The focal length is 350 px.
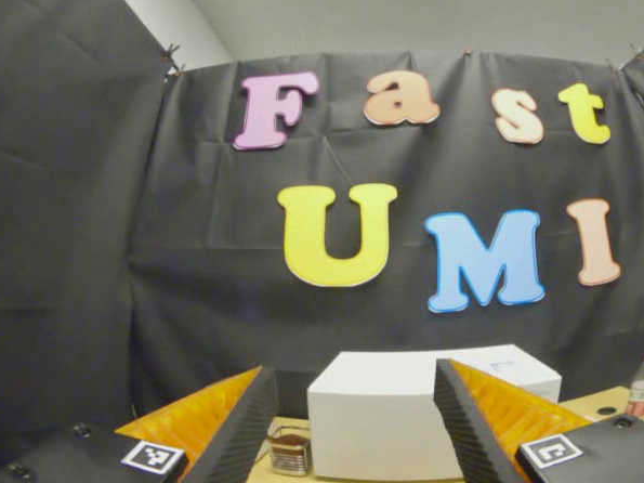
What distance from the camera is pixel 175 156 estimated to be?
1.096 m

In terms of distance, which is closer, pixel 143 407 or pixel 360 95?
pixel 143 407

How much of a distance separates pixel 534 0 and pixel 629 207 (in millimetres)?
2029

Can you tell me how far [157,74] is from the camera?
3.761 feet

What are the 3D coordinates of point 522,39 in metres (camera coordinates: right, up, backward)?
(1.607, 1.840, -1.996)

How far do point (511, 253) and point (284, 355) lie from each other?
28.95 inches

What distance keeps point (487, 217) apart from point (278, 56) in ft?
3.574

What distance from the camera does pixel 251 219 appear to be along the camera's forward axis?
3.382ft

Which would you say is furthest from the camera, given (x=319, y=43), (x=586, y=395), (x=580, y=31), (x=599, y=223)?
(x=319, y=43)

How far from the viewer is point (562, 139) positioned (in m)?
0.971

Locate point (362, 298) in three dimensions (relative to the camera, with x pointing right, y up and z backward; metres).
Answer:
(0.110, -0.181, -0.949)

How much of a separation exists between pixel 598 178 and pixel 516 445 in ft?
4.244

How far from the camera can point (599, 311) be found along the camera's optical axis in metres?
0.814

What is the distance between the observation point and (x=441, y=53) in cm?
113.8

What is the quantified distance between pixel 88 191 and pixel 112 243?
189mm

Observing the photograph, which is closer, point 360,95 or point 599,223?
point 599,223

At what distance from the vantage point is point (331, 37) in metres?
2.465

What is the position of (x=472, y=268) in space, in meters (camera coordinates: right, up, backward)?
(0.426, -0.092, -0.918)

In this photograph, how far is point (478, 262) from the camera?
0.919 metres

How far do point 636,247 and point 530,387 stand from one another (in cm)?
86.3

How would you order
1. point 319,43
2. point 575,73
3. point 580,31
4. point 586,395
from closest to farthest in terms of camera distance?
point 586,395, point 575,73, point 580,31, point 319,43

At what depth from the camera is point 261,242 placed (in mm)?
1006

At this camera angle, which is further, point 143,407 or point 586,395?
point 143,407
